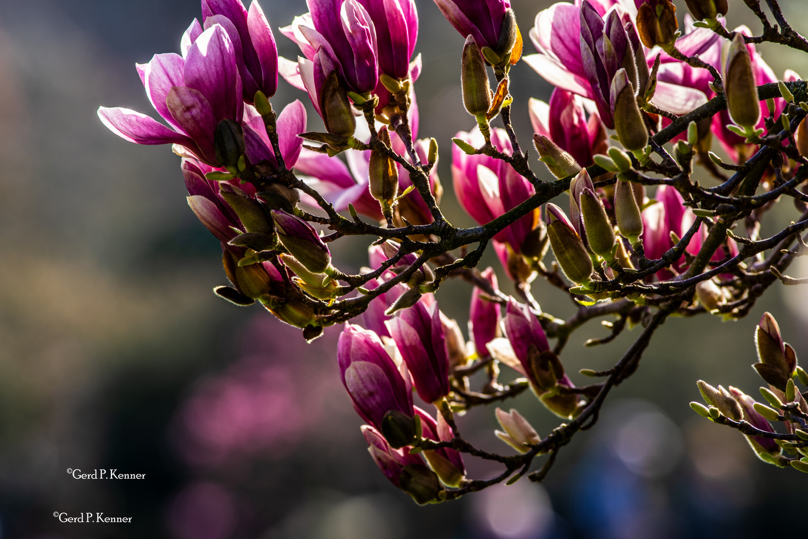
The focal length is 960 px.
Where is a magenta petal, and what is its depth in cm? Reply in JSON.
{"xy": [216, 73], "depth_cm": 33.9}
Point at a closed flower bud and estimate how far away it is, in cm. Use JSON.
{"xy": [538, 360], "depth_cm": 40.7}
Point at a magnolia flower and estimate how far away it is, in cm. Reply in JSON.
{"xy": [494, 190], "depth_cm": 43.8}
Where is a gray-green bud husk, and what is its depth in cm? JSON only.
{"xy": [741, 85], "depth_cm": 31.6}
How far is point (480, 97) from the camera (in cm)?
36.3
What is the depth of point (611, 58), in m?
0.342
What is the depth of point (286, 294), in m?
0.362
